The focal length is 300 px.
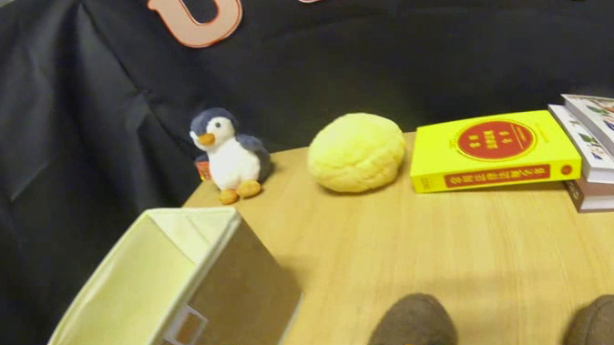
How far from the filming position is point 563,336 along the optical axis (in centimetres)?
17.5

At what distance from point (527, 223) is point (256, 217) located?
47.6cm

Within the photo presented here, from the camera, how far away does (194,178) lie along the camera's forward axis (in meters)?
1.09

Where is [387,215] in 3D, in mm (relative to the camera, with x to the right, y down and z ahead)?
(124, 73, 444)

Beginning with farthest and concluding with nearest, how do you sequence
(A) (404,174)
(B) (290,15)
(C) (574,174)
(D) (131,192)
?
(D) (131,192), (B) (290,15), (A) (404,174), (C) (574,174)

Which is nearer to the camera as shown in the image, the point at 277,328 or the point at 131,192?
the point at 277,328

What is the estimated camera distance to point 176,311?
7.80 inches

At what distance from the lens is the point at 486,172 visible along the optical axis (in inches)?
15.23

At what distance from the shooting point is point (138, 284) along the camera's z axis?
344mm

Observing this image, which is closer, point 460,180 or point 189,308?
point 189,308

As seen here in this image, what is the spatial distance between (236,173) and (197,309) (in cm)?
43.3

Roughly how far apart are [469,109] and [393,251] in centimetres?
44.9

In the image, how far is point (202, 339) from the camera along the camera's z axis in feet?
0.70

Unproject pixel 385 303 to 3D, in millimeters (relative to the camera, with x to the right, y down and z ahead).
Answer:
(94, 175, 312)

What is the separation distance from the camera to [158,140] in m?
1.00

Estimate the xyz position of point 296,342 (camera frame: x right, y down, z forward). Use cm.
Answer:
(-1.5, 23.3, 30.5)

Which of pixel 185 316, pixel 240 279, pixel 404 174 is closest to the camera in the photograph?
pixel 185 316

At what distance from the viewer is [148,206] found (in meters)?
1.00

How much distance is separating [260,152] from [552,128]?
0.58 m

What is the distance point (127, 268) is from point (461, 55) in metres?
0.74

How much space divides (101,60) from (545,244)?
1340 millimetres

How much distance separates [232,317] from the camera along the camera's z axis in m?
0.25

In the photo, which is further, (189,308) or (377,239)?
(377,239)
